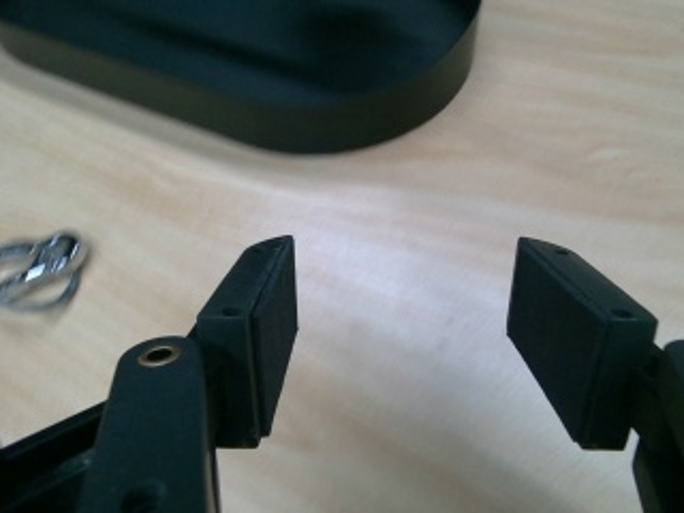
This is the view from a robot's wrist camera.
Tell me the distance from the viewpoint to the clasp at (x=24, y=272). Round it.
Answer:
About 18 centimetres.
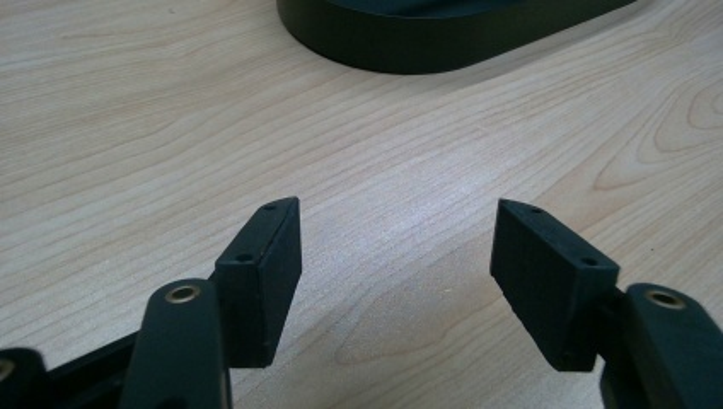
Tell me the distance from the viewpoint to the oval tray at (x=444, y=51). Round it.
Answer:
About 19 centimetres.
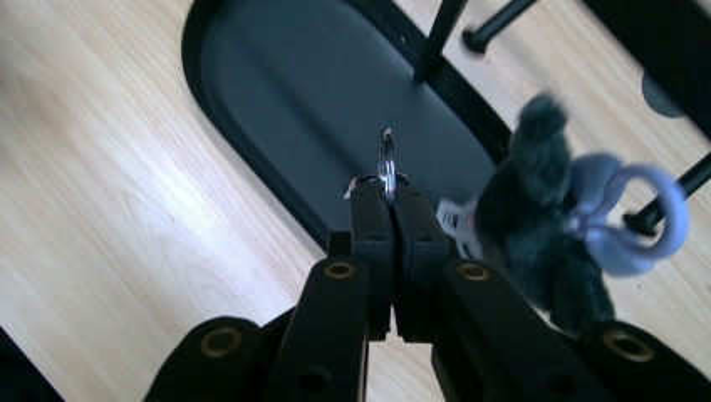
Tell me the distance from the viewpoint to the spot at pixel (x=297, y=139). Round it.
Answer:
About 28 centimetres.
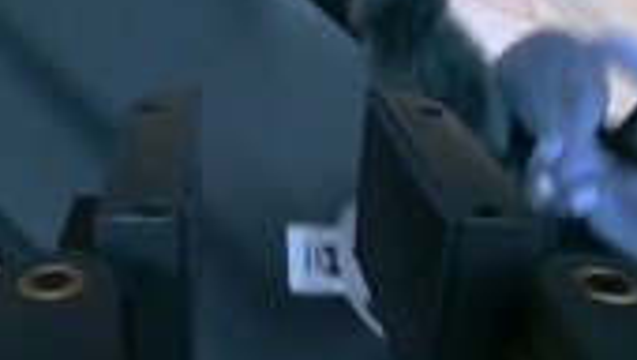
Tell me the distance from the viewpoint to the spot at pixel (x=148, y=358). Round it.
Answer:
About 8 centimetres.
